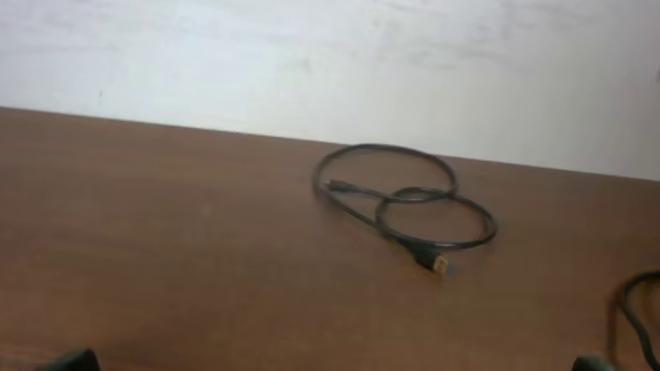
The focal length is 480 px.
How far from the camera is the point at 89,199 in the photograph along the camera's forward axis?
464mm

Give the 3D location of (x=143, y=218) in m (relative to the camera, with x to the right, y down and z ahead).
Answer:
(-0.171, 0.031, 0.440)

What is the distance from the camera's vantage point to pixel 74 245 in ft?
1.31

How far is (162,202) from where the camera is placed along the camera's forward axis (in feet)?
1.54

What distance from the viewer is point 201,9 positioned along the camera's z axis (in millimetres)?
569

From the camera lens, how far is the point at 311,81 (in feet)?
1.96

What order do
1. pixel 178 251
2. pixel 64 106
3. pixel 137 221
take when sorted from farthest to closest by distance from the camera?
pixel 64 106 → pixel 137 221 → pixel 178 251

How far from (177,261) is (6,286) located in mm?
120

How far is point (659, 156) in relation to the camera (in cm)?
59.9

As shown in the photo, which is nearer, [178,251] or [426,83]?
[178,251]

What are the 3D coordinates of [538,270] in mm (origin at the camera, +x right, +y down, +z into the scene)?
(185, 75, 417)

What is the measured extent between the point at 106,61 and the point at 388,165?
374 millimetres

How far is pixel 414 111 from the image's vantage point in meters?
0.60

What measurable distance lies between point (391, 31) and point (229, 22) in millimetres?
190

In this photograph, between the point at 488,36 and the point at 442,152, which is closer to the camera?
the point at 488,36

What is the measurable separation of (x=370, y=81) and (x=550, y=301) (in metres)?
0.33

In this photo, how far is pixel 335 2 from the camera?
552mm

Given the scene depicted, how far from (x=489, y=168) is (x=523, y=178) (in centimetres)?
4.3

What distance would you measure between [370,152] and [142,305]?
0.35 meters

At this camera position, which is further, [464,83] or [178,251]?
[464,83]

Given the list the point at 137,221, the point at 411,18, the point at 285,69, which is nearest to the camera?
the point at 137,221

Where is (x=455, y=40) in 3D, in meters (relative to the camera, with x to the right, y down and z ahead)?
(0.146, -0.167, 0.558)

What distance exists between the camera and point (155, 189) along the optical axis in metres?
0.49
